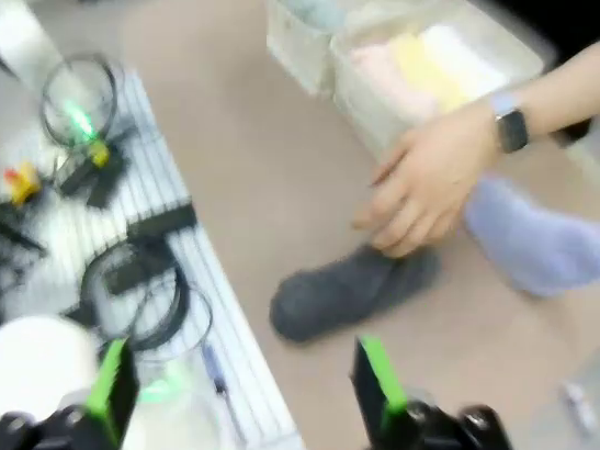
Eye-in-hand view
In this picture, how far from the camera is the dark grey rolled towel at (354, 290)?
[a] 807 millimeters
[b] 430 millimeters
b
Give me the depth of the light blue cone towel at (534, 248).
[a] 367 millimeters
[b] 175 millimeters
a
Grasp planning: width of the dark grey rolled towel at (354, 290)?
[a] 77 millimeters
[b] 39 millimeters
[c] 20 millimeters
a
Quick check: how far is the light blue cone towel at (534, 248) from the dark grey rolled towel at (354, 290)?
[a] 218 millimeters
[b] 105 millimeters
a
